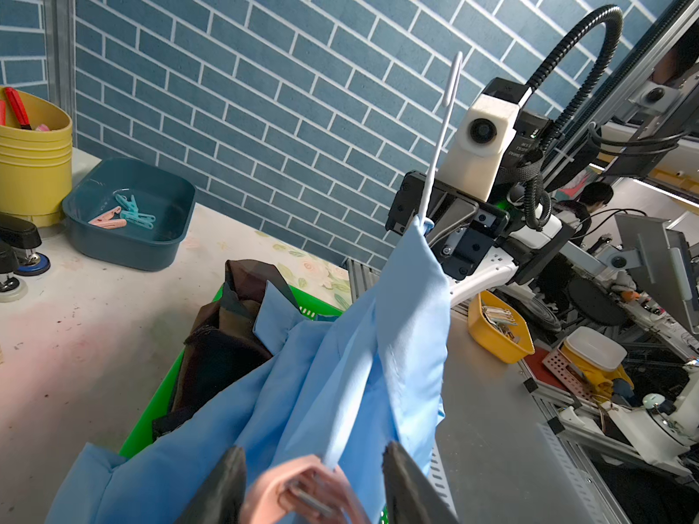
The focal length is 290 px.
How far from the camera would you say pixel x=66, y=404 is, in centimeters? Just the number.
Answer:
26.0
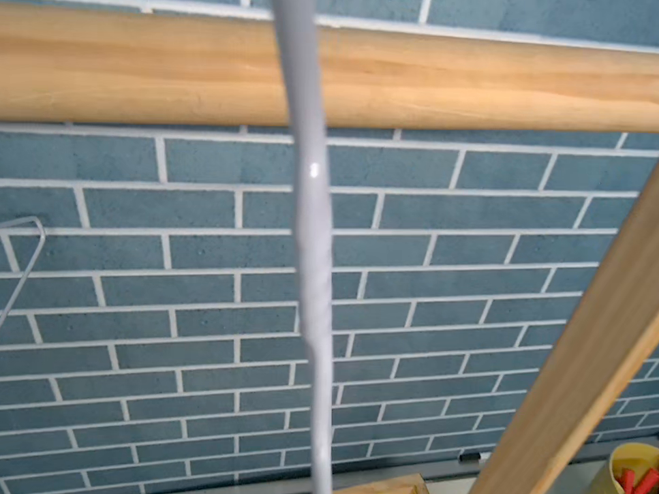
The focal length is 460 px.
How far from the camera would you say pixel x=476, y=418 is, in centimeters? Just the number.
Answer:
65.0
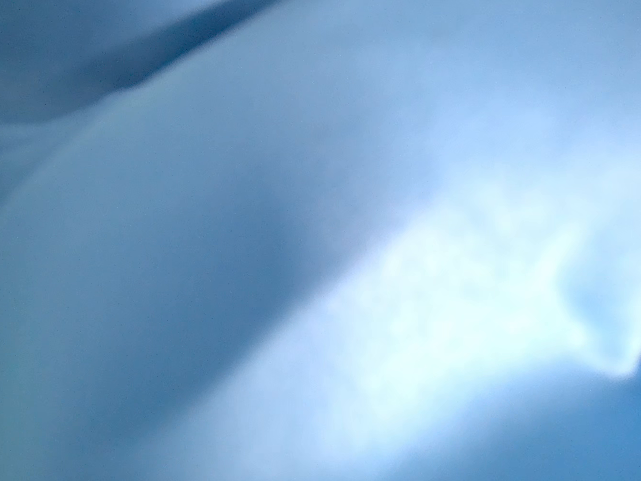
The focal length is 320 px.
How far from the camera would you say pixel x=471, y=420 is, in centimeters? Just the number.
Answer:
8.9
